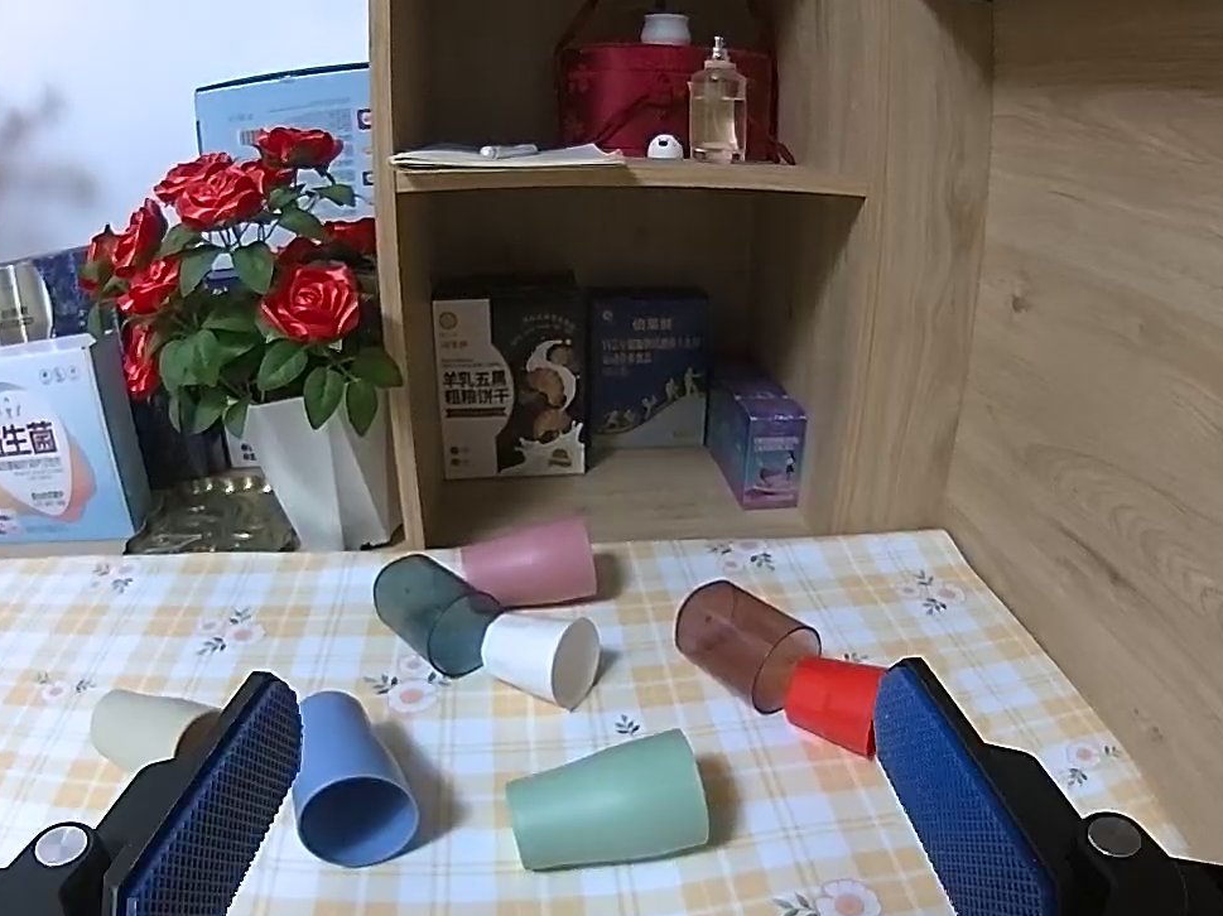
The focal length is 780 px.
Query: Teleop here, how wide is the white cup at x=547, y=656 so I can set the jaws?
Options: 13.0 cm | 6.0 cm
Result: 6.0 cm
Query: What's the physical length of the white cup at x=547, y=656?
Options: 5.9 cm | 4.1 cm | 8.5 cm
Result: 8.5 cm
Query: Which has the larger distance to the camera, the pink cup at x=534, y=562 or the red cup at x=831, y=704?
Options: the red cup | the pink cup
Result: the pink cup
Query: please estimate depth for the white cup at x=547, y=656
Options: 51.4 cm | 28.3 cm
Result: 51.4 cm
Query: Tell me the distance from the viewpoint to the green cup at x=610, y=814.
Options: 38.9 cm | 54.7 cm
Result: 38.9 cm
